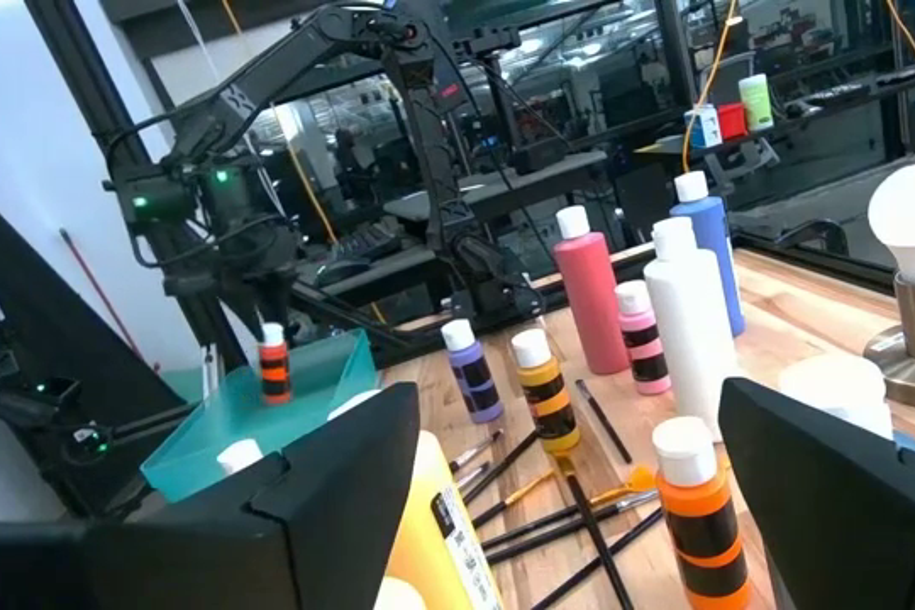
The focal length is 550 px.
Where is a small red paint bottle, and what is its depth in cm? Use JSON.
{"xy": [277, 366], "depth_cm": 65.1}
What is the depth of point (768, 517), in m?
0.089
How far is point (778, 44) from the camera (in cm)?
322.1
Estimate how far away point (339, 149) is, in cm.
313.1
